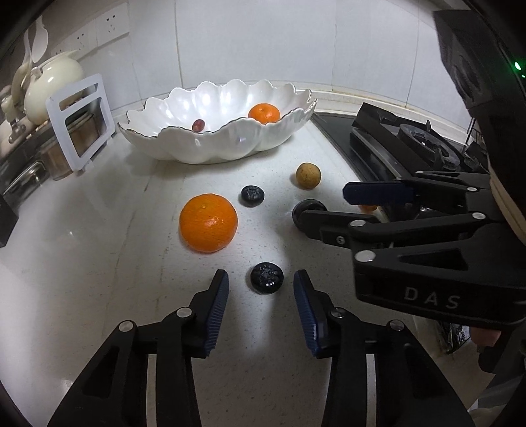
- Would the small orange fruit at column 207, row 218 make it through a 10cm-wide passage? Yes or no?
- Yes.
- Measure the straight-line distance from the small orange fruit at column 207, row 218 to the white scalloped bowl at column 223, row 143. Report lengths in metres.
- Roughly 0.085m.
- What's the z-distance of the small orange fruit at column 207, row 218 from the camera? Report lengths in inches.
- Roughly 5.4in.
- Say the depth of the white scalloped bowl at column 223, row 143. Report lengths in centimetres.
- Roughly 18.0cm.
